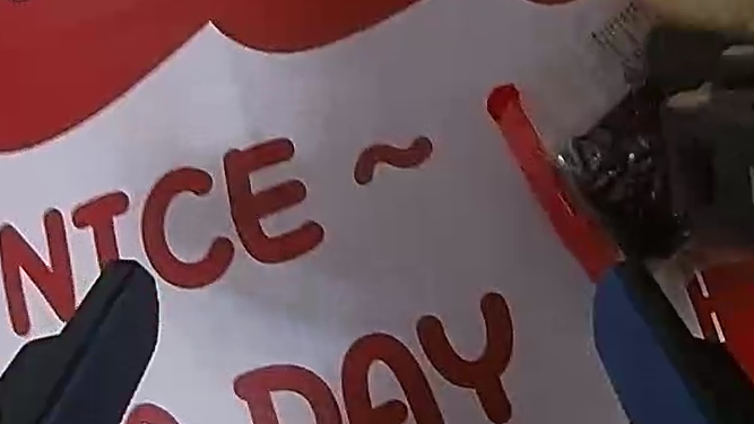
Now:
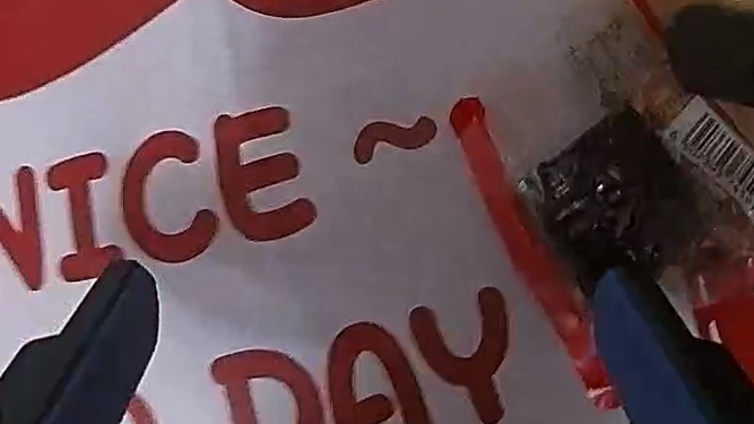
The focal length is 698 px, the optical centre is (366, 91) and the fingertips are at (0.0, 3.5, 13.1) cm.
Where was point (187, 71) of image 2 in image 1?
[196, 111]
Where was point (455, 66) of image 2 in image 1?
[446, 88]
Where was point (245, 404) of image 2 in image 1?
[268, 416]
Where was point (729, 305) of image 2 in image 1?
[729, 295]
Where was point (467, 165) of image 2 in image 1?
[463, 180]
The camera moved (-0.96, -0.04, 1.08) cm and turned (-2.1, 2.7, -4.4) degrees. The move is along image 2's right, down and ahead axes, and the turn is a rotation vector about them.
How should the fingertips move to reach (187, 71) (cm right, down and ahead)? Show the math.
In image 1: (196, 111)
Lens distortion: small
Corrected for the turn = (196, 111) rotated by (2.1, -2.7, 4.4) degrees = (161, 71)
Parallax in x = 161 - 187 = -26 px
Pixels from centre = 161 - 366 = -205 px
Depth = (focal length * move right - pixels from centre * move ahead) / parallax = (698 * (-0.96) - (-205) * 1.08) / (-26) = (-670.08 - (-221.4)) / (-26) = -448.68 / (-26) = 17.3 cm
Right of the camera ~ -4.6 cm
Down from the camera ~ -0.5 cm
From the fingertips = (right, down, depth) - fingertips = (-4.6, -0.5, 17.3) - (0.0, 3.5, 13.1) = (-4.6, -4.0, 4.2) cm
Between the fingers? no
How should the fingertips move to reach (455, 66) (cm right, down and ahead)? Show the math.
In image 1: (446, 88)
Lens distortion: small
Corrected for the turn = (446, 88) rotated by (2.1, -2.7, 4.4) degrees = (414, 67)
Parallax in x = 414 - 455 = -41 px
Pixels from centre = 414 - 366 = 48 px
Depth = (focal length * move right - pixels from centre * move ahead) / parallax = (698 * (-0.96) - 48 * 1.08) / (-41) = (-670.08 - 51.84) / (-41) = -721.92 / (-41) = 17.6 cm
Right of the camera = (x - centre x) * depth / focal length = (455 - 366) * 17.6 / 698 = 2.2 cm
Down from the camera = (y - centre y) * depth / focal length = (66 - 91) * 17.6 / 698 = -0.6 cm
From the fingertips = (right, down, depth) - fingertips = (2.2, -0.6, 17.6) - (0.0, 3.5, 13.1) = (2.2, -4.1, 4.5) cm
Between the fingers? no
